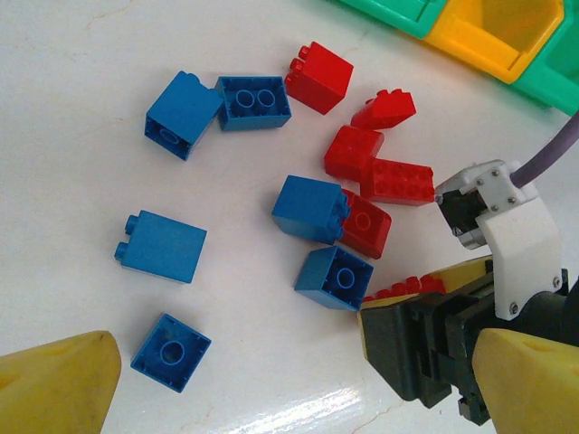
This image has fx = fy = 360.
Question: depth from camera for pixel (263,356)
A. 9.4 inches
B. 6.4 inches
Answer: A

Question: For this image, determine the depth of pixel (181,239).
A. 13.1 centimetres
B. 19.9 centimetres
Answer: B

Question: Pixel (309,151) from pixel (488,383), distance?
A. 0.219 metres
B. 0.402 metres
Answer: A

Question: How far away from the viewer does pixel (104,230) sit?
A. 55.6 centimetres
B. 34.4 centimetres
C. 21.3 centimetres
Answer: C

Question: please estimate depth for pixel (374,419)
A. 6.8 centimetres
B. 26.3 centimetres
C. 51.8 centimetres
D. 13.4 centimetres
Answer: B

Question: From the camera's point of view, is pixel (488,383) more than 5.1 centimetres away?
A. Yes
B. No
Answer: A

